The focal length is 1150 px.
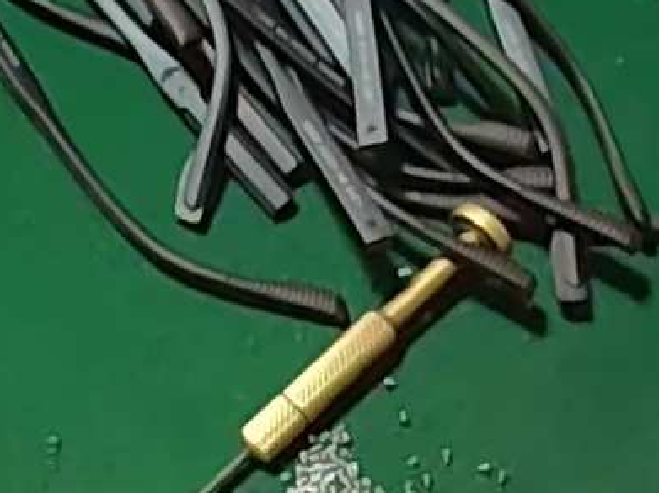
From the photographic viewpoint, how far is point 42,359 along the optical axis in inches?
9.93

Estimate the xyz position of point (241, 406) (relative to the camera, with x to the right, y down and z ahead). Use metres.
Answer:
(-0.020, 0.036, 0.256)

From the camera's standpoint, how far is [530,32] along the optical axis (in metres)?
0.296

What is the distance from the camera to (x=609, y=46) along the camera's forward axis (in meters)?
0.302

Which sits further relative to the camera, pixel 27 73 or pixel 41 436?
pixel 27 73

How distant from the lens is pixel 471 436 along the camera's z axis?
0.260 m

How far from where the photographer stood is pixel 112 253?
0.861ft

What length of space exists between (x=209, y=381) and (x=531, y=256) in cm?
8.0

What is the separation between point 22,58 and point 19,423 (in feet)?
0.296

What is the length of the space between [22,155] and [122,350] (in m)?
0.054

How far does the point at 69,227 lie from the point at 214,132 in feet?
0.133

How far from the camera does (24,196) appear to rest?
0.869 feet

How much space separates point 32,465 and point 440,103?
13.1cm

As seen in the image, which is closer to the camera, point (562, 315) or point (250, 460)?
point (250, 460)

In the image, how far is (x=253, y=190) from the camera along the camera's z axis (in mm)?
271

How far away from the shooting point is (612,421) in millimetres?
267

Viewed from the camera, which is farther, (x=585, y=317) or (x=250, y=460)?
(x=585, y=317)

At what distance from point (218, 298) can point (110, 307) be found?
0.97 inches

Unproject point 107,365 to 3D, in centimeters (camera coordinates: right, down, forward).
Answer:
(-5.0, 2.7, 25.4)

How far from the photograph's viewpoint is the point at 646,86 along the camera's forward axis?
299 mm

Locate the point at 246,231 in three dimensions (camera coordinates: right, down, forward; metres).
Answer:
(-0.019, -0.004, 0.270)
